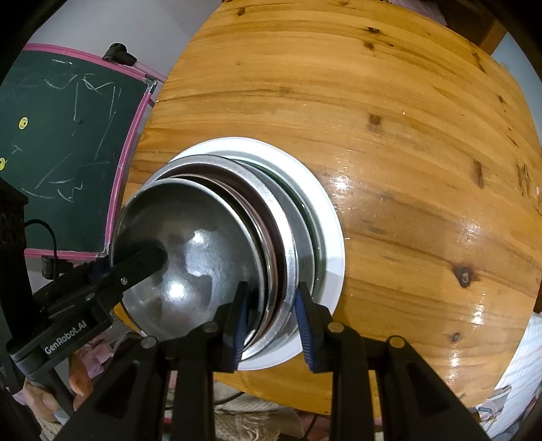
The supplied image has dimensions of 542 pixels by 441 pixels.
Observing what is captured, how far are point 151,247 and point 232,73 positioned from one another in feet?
0.717

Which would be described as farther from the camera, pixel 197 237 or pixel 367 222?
pixel 367 222

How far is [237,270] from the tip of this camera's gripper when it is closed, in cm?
2.7

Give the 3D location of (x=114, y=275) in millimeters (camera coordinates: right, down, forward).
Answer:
(-101, 27, 103)

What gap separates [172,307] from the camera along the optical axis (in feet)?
0.466

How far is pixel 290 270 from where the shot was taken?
0.388ft

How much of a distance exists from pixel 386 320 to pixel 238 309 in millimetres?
148

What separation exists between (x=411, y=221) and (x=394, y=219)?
0.018 metres

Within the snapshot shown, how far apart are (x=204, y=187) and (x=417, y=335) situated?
0.751 feet

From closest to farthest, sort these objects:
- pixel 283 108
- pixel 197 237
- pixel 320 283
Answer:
pixel 197 237 < pixel 320 283 < pixel 283 108

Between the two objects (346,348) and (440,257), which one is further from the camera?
(440,257)

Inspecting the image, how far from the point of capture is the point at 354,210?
168 millimetres

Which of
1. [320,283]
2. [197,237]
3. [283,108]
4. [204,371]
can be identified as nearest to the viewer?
[204,371]

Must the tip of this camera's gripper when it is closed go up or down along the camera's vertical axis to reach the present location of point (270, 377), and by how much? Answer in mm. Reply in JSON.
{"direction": "down", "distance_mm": 118}

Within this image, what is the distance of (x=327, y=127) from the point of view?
0.172 meters

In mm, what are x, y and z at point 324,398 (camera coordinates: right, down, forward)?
(58, 183, 172)

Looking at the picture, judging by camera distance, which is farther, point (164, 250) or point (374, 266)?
point (374, 266)

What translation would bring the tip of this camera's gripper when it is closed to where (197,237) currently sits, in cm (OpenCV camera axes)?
(-5.2, -3.4, 0.7)

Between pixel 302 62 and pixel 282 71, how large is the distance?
28 millimetres

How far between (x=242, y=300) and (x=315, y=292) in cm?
7.7

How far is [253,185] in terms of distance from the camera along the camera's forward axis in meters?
0.119

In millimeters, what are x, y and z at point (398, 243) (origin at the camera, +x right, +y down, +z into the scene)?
(112, 8, 159)

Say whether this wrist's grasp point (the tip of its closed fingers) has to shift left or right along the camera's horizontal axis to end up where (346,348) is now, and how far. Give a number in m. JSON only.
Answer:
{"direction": "right", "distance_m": 0.026}

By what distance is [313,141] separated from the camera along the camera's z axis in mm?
175

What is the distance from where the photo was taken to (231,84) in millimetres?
195

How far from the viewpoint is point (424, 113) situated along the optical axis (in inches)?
5.80

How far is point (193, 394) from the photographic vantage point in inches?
1.69
